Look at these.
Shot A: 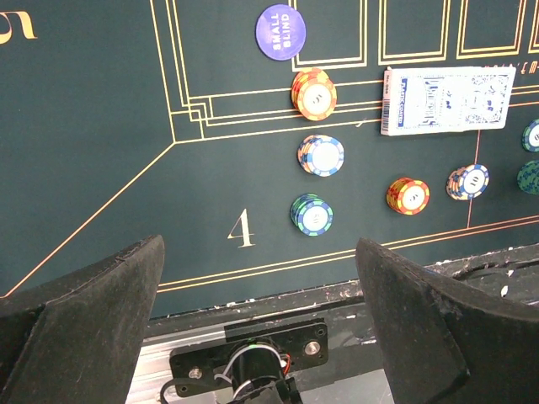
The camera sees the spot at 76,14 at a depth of 273 millimetres.
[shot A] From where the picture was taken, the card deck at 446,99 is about 343 millimetres away.
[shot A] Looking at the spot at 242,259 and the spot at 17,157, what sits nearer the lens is the spot at 17,157.
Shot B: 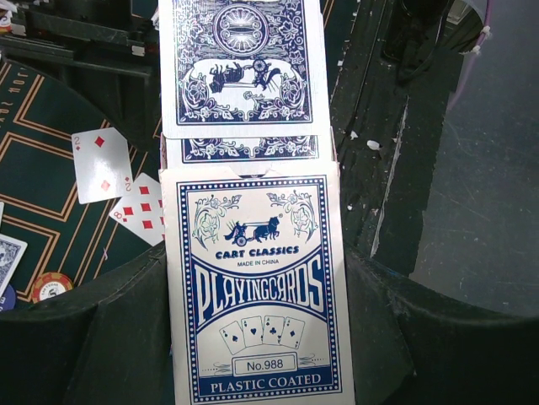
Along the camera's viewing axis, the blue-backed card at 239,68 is 127 millimetres out.
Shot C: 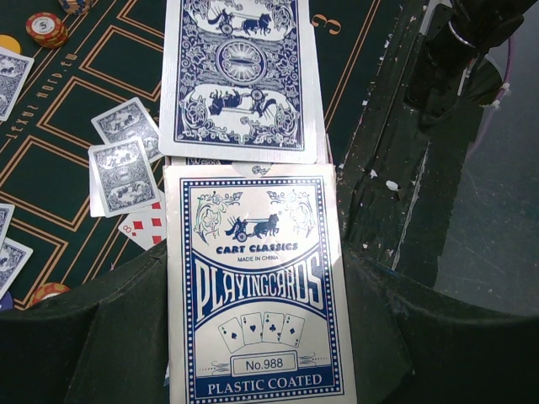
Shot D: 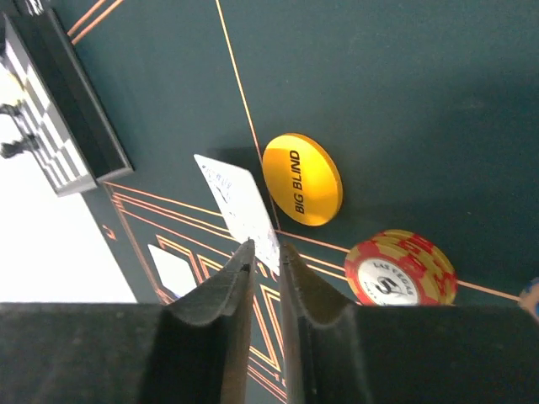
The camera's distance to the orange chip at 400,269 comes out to 122 millimetres.
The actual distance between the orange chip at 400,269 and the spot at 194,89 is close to 150 millimetres.
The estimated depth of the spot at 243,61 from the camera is 156 millimetres.
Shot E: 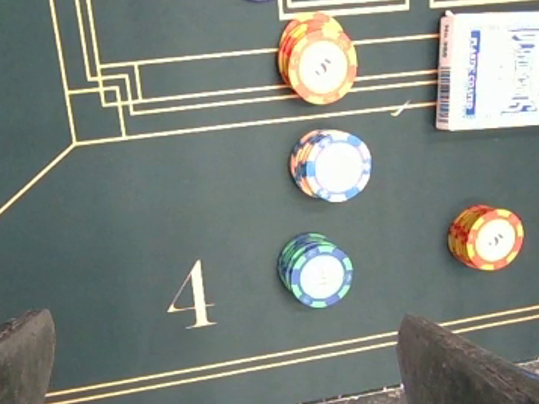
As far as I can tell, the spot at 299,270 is 359 millimetres from the camera.
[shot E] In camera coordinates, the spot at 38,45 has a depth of 314 millimetres.
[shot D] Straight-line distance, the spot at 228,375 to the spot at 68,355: 37 millimetres.
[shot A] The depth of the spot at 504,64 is 365 millimetres.
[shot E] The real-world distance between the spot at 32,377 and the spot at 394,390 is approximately 334 millimetres.
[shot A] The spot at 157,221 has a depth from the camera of 340 millimetres.
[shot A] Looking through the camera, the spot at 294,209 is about 360 millimetres away.
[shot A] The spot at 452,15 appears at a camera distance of 337 millimetres.
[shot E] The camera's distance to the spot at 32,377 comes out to 131 millimetres.
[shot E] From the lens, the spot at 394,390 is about 416 millimetres away.
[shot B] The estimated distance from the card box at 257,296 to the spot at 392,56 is 457 millimetres.
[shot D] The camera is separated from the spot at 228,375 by 61 millimetres.
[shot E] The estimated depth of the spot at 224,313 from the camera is 370 millimetres.
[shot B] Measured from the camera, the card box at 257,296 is 115 millimetres away.
